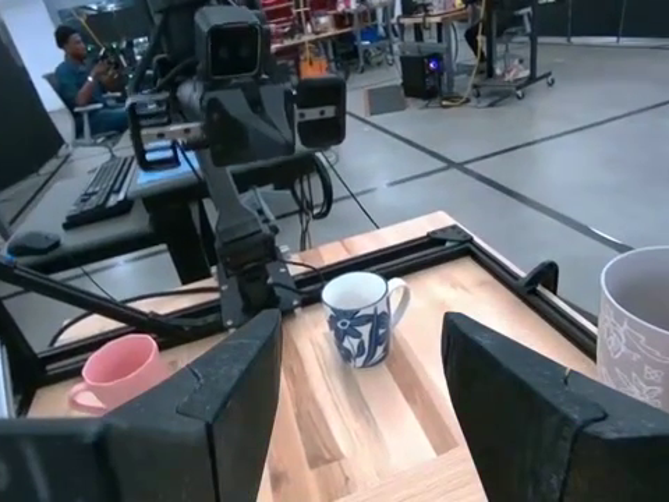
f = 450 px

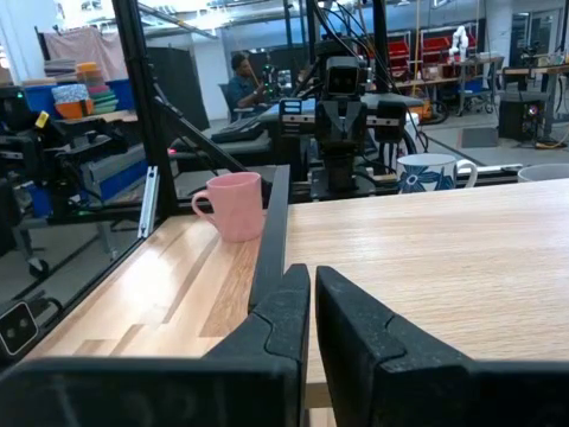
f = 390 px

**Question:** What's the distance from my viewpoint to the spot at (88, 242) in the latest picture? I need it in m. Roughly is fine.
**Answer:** 3.3

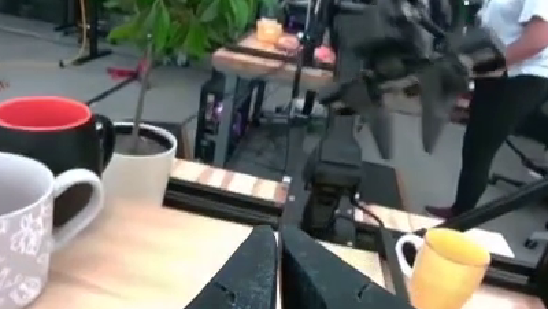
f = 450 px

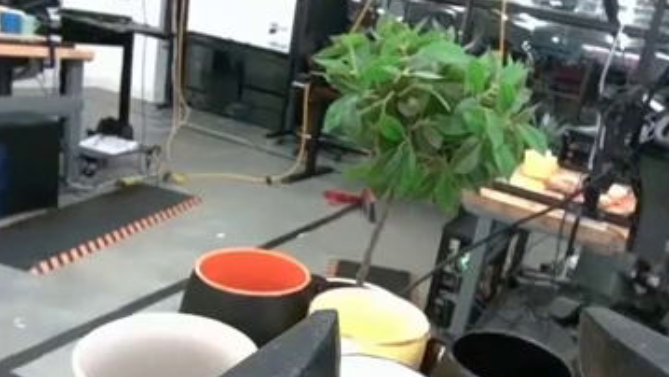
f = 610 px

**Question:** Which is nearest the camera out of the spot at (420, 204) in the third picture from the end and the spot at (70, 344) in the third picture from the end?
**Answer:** spot at (420, 204) in the third picture from the end

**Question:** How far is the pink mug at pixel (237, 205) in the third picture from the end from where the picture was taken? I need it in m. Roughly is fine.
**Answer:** 0.6

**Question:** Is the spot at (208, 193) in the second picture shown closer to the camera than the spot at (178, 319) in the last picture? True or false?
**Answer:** False.

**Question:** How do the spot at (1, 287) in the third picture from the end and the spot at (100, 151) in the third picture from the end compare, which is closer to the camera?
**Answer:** spot at (100, 151) in the third picture from the end

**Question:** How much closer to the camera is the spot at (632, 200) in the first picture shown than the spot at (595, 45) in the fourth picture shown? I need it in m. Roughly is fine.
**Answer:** 1.3

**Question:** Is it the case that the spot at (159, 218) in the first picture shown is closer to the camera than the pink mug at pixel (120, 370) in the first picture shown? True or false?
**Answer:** False.

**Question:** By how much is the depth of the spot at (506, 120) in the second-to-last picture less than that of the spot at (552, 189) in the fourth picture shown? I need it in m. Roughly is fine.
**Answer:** 0.4

